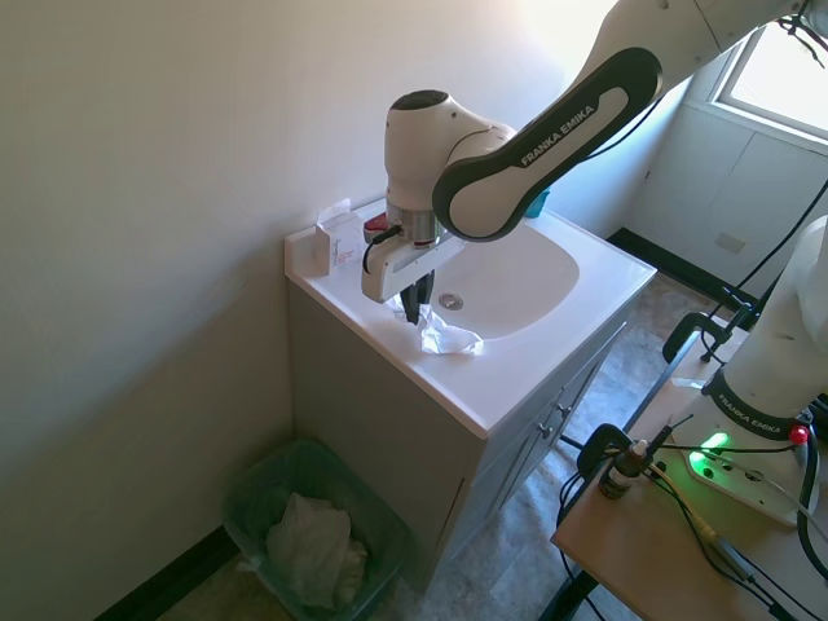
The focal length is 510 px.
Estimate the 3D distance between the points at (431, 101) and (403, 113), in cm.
3.6
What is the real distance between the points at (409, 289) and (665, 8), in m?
0.45
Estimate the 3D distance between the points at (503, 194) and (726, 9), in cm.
24.7
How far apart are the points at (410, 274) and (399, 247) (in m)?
0.06
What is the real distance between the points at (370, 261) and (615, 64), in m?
0.36
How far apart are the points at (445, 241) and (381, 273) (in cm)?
13.5
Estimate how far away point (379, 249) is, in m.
0.68
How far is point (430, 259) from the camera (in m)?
0.75
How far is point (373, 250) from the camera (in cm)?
66.7
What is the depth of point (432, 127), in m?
0.59
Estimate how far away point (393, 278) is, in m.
0.70
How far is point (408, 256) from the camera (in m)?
0.71
